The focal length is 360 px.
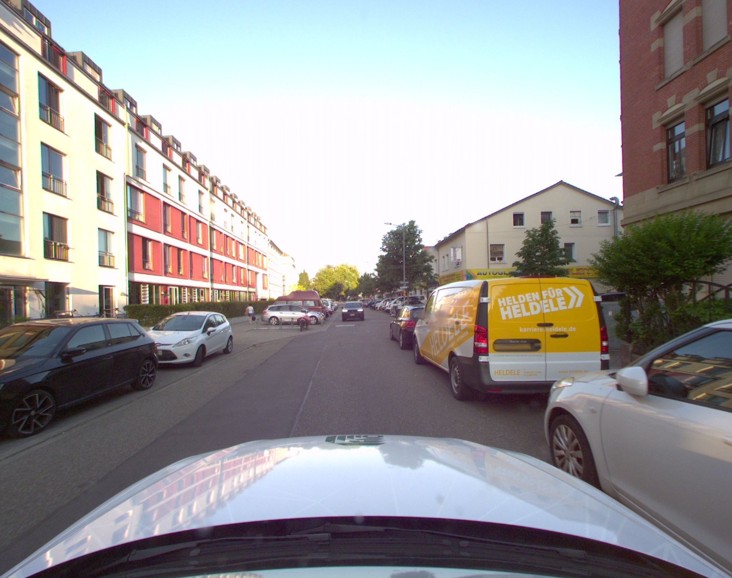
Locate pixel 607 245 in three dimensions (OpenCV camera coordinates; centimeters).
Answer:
(456, -80, 699)

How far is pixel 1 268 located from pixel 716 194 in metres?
27.3

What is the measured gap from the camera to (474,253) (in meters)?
33.2

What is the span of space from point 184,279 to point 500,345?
112 ft

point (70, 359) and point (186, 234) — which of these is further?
point (186, 234)

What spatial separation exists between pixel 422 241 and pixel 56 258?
1166 inches

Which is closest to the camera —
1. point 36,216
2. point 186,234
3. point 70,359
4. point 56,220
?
point 70,359

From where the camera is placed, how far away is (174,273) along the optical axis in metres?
31.0

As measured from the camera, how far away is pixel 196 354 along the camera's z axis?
30.3ft

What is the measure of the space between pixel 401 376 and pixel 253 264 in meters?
54.1

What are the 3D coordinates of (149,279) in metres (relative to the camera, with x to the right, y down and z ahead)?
(-16.98, -0.74, 27.12)

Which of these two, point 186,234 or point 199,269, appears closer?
point 186,234

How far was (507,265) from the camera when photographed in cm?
3334

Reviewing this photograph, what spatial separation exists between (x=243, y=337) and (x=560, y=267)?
95.6 feet

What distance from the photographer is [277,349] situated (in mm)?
12497

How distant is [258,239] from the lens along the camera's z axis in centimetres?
6089

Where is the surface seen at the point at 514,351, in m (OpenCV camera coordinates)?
(1.95, 0.82, 4.77)

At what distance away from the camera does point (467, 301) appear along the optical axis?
5325mm

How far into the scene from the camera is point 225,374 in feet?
27.4

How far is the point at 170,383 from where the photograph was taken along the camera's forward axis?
7.59 meters

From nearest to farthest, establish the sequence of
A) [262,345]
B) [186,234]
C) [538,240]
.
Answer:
[262,345], [538,240], [186,234]

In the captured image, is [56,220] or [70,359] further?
[56,220]

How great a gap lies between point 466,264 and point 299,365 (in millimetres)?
26972
